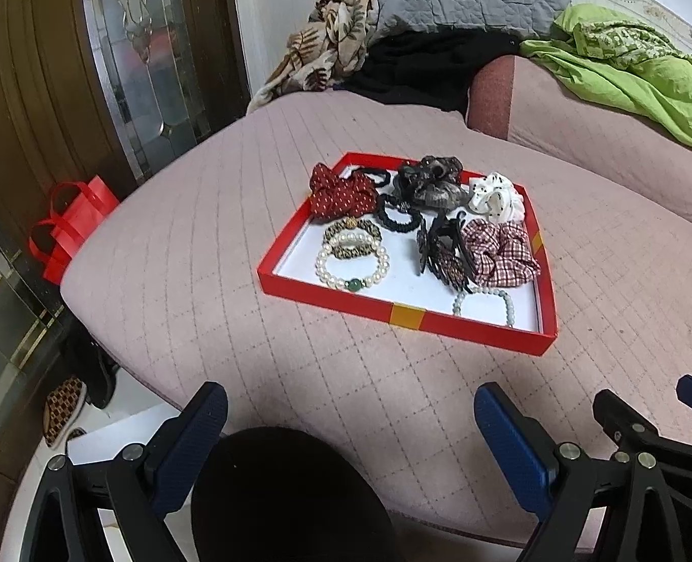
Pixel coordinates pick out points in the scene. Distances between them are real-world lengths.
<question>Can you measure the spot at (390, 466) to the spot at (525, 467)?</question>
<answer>About 15.4 cm.</answer>
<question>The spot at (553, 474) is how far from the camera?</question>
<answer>5.3 cm from the camera.</answer>
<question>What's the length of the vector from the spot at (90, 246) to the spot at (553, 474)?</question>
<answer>It comes to 61.2 cm.</answer>
